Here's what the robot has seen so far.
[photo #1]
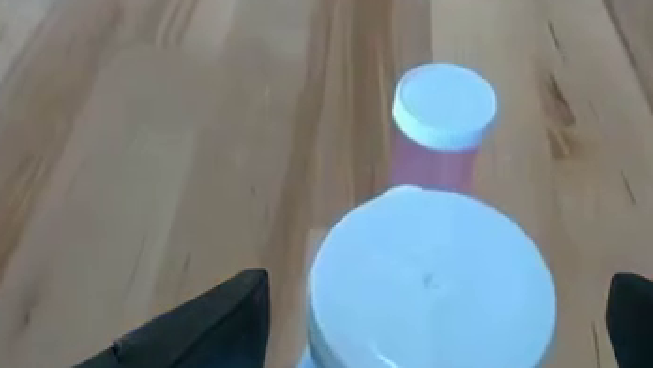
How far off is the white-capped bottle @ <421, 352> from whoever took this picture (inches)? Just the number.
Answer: 3.1
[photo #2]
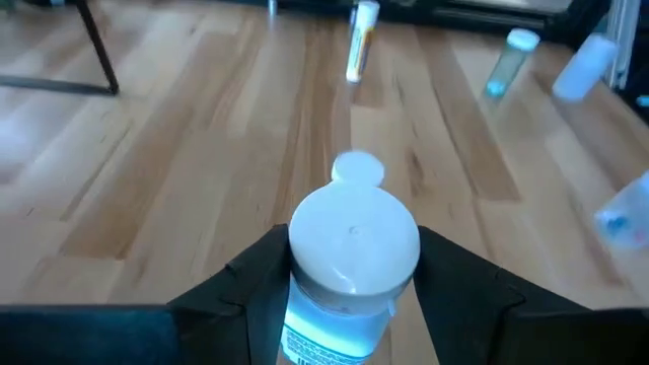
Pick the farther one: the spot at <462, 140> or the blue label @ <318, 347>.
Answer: spot at <462, 140>
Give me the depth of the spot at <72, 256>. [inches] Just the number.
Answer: 7.3
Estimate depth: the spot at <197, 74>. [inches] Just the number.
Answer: 12.5
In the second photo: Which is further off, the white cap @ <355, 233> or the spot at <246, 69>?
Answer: spot at <246, 69>
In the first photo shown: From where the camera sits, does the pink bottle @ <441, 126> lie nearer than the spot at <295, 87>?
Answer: yes
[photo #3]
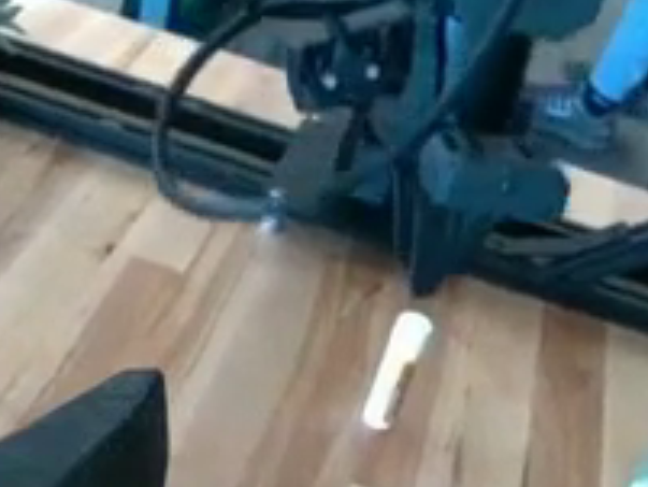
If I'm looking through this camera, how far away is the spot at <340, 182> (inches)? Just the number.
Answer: 26.9
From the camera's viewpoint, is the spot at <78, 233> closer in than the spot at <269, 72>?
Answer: yes
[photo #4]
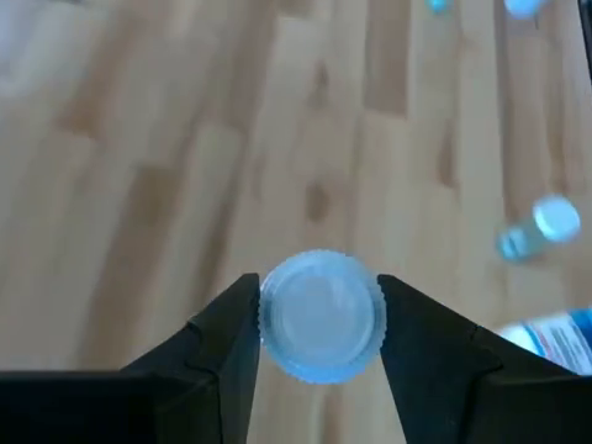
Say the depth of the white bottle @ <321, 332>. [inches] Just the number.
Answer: 3.6
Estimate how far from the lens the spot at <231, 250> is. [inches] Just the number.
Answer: 12.1
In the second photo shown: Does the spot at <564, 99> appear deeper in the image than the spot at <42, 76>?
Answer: yes
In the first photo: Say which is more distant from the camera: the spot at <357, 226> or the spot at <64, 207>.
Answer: spot at <64, 207>
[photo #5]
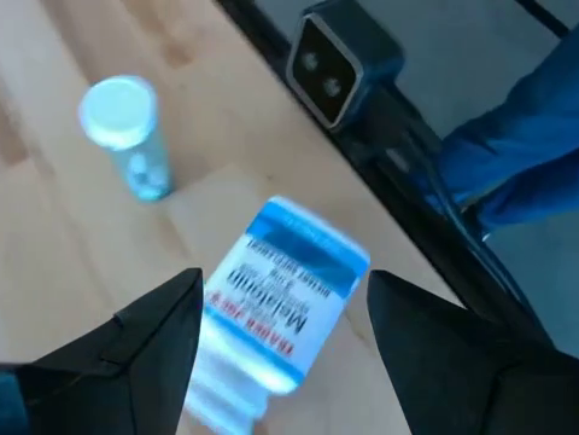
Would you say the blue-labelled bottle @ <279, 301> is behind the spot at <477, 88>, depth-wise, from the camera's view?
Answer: no
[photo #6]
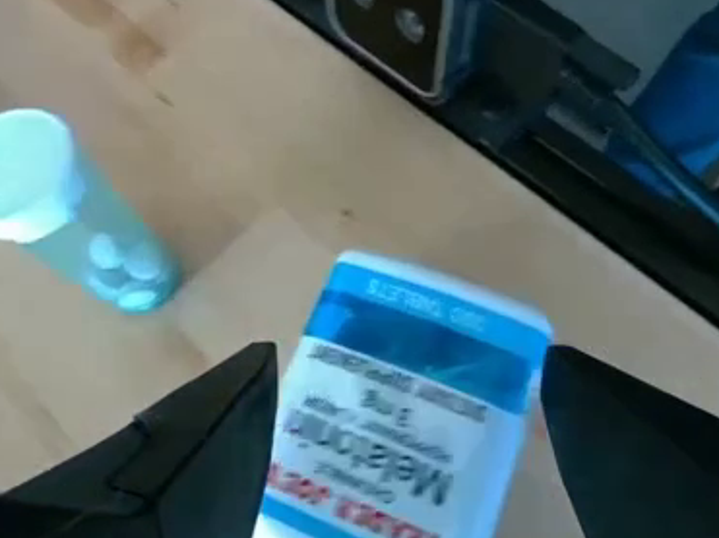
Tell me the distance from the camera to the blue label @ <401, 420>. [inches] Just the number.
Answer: 4.6
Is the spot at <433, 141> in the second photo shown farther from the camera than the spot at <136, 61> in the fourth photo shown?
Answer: no
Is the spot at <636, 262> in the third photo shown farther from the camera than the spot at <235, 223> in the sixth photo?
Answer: yes
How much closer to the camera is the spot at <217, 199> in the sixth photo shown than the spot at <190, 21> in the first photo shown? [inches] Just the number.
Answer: 3.4
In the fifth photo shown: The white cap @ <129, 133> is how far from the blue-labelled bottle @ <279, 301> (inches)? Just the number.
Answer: 3.2
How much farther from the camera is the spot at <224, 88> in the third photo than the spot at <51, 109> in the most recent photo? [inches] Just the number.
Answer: 23.2
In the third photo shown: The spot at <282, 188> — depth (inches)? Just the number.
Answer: 26.9
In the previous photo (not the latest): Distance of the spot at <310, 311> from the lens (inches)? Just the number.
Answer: 5.6
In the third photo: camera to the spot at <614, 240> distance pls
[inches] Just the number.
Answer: 25.9
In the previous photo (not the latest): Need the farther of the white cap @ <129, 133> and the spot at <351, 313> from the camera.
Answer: spot at <351, 313>
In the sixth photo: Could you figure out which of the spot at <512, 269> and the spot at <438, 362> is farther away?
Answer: spot at <512, 269>
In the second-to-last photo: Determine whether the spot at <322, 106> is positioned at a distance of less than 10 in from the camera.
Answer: yes
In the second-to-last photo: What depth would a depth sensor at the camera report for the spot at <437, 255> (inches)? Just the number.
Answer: 7.9
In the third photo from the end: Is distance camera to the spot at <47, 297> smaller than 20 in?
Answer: yes
